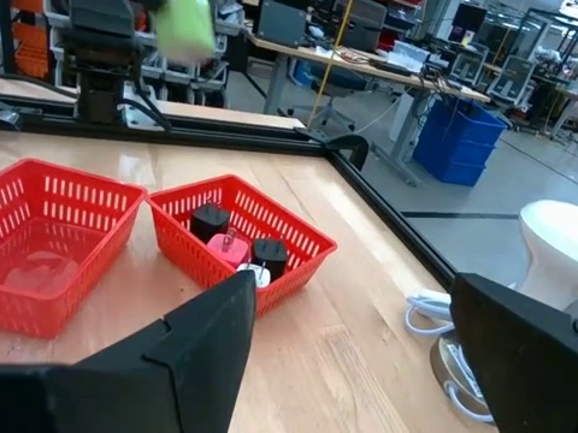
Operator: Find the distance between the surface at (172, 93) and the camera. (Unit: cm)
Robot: 214.0 centimeters.
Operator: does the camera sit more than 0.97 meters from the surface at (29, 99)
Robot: No.
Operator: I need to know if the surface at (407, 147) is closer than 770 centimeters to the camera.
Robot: Yes.
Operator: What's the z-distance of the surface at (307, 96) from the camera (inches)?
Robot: 139.6 inches.
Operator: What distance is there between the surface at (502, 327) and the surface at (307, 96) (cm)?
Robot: 364.4 centimeters.
